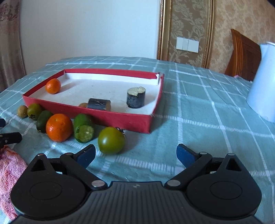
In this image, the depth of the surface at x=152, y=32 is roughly 780 millimetres.
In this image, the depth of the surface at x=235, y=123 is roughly 221 millimetres.
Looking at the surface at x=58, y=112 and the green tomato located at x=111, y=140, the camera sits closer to the green tomato located at x=111, y=140.
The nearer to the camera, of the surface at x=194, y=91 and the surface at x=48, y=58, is the surface at x=194, y=91.
